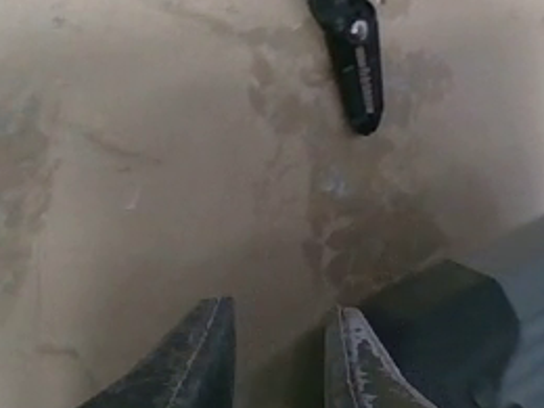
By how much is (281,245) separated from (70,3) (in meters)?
0.147

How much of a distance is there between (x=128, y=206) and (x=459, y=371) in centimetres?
19.6

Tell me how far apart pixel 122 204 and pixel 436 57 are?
0.596 feet

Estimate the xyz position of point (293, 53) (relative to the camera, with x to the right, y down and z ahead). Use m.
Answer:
(0.010, -0.065, 0.387)

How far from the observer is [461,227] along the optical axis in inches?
19.22

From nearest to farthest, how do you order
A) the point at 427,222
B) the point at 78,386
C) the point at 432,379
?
the point at 432,379 → the point at 78,386 → the point at 427,222

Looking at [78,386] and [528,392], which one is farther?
[78,386]

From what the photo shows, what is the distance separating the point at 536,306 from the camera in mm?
202

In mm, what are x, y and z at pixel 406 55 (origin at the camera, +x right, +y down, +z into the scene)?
(65, -72, 430)

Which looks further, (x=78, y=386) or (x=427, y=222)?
(x=427, y=222)

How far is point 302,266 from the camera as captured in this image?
419 mm

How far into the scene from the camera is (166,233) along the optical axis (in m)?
0.367

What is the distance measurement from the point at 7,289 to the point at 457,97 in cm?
24.5

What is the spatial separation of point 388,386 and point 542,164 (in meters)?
0.448

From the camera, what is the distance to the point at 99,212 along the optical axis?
34.7 centimetres

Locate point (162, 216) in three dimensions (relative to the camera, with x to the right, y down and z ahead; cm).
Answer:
(-4.3, 0.5, 36.5)

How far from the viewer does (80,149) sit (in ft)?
1.100

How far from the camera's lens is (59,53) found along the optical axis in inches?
12.61

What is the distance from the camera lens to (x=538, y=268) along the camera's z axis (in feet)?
0.692

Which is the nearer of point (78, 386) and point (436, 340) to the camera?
point (436, 340)

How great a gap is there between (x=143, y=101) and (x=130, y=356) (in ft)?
0.341

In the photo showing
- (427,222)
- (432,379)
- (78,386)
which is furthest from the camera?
(427,222)

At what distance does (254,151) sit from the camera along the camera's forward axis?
0.386 meters
